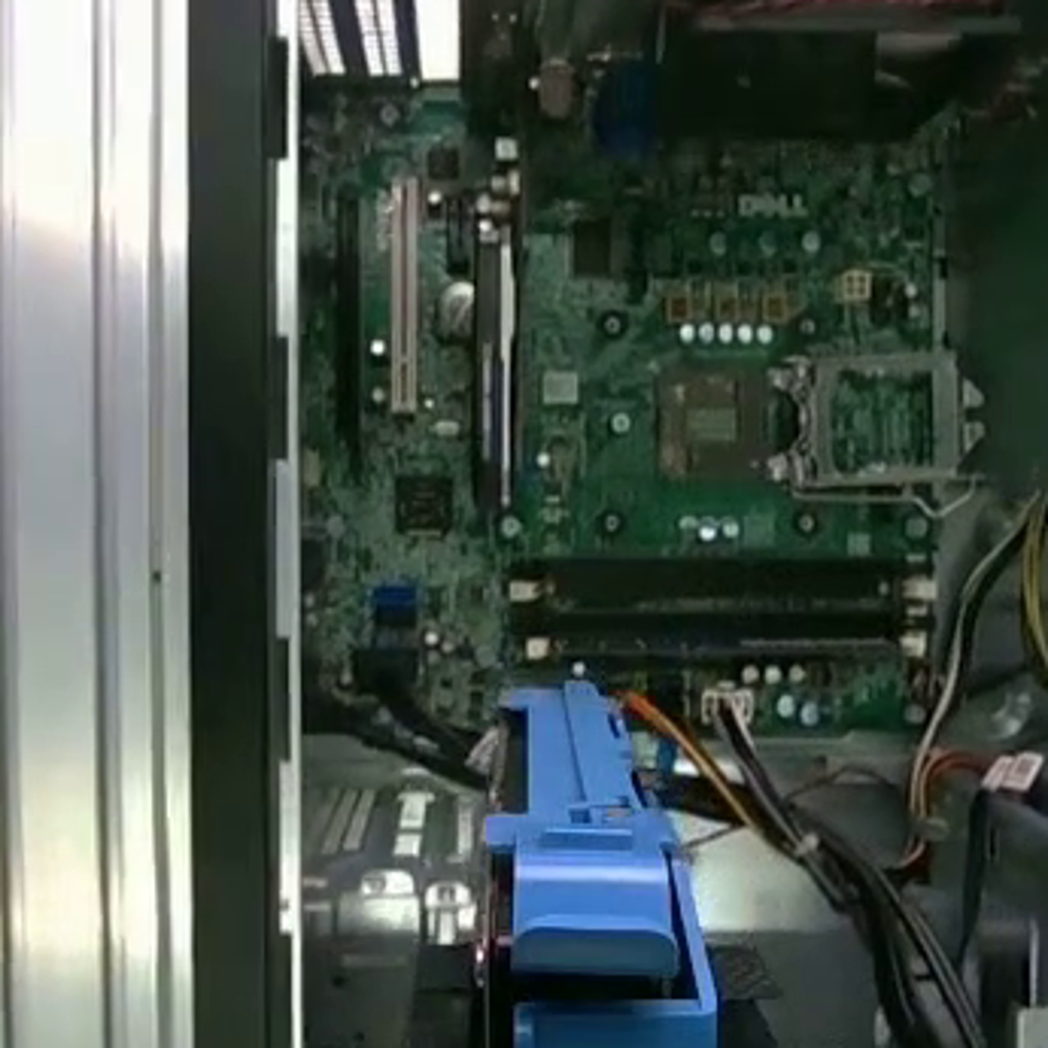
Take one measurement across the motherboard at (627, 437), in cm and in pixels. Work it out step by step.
Real size: about 19.9 cm
Edges: (620, 683), (635, 158)
Size in the image = sqrt((635 - 620)^2 + (683 - 158)^2) = 525 px
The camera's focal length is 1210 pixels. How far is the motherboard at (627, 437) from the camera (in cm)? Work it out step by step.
Depth = focal length * real size / size in the image = 1210 * 19.9 / 525 = 45.9 cm
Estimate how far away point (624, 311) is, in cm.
45.9
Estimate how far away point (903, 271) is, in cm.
46.1
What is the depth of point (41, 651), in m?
0.473
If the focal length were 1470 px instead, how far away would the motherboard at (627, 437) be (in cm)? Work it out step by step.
Depth = focal length * real size / size in the image = 1470 * 19.9 / 525 = 55.7 cm
